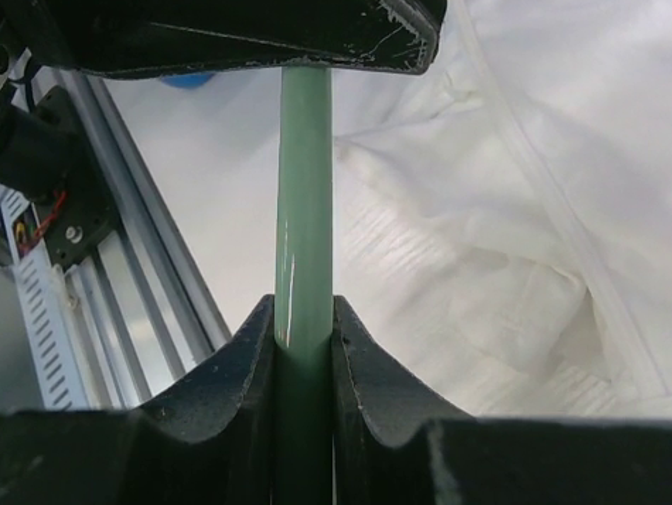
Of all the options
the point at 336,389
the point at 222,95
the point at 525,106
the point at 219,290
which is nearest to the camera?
the point at 336,389

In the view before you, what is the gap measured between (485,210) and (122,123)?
13.27 inches

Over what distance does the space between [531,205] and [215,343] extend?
20.1 cm

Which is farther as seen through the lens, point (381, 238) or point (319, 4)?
point (381, 238)

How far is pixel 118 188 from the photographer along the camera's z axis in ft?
1.401

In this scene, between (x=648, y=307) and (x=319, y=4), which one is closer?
(x=319, y=4)

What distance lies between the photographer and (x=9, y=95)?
42.0cm

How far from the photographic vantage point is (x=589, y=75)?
24.8cm

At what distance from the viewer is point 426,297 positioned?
28.0cm

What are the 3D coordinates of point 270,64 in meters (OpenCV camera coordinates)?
(-0.015, -0.043, 0.124)

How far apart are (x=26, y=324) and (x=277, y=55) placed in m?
0.403

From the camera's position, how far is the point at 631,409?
0.202m

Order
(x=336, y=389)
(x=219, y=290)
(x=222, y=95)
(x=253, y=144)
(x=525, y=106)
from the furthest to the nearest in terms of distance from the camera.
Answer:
(x=222, y=95) > (x=253, y=144) > (x=219, y=290) > (x=525, y=106) > (x=336, y=389)

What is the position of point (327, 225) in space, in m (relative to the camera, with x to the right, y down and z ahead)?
(-0.002, -0.006, 0.116)

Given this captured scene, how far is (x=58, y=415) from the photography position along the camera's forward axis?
0.035m

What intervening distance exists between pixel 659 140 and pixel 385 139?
0.459 feet

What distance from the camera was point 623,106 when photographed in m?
0.238

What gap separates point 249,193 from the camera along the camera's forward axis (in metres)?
0.362

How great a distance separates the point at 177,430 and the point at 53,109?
51.9cm

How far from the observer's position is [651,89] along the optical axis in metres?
0.235

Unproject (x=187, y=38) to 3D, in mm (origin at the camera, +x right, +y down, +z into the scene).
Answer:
(-33, -48, 122)

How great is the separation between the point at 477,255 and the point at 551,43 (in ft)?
0.353

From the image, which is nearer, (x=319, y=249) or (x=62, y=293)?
(x=319, y=249)
